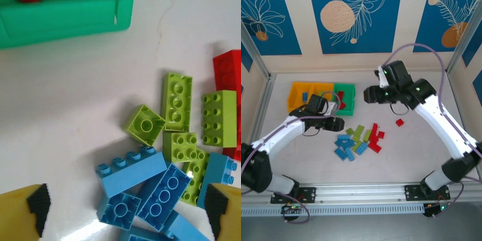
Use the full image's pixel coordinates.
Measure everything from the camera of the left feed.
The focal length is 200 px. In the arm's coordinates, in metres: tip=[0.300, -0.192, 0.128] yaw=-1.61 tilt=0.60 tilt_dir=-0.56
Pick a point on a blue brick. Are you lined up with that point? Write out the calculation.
Blue brick: at (132, 173)
Spot straight below the gripper: (89, 161)
Offset right in the image ~ 0.034 m
Offset up in the image ~ -0.008 m
Image right, in the arm's axes = (cos(yaw), sin(yaw)) = (cos(-1.61), sin(-1.61)) = (-0.039, -0.999)
Image up, in the arm's axes = (-sin(yaw), cos(yaw)) = (0.999, -0.039)
Move = offset right * image right + offset up * image up = 0.034 * (-0.039, -0.999) + (-0.008) * (0.999, -0.039) = (-0.009, -0.034) m
Goal = tip + move = (0.300, -0.192) + (-0.009, -0.034) = (0.291, -0.226) m
Distance to move = sqrt((-0.009)**2 + (-0.034)**2) = 0.035 m
Lined up (within 0.02 m)? 0.035 >= 0.02, so no
